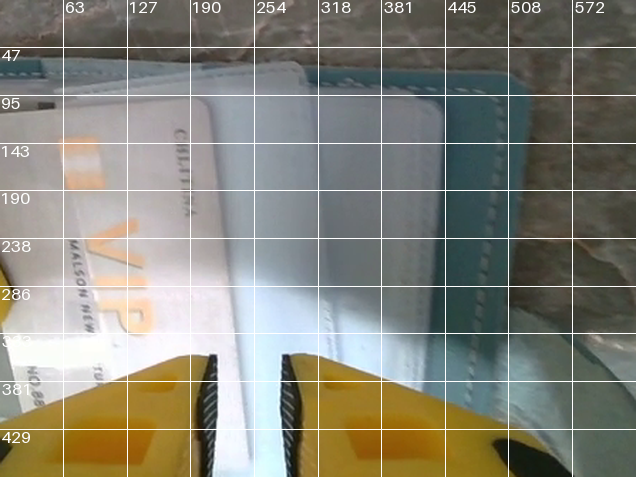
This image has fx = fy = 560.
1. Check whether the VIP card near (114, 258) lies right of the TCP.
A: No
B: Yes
A
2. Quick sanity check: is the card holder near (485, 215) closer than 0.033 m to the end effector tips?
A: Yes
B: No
B
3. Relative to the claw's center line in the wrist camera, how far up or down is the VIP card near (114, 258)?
up by 0.003 m
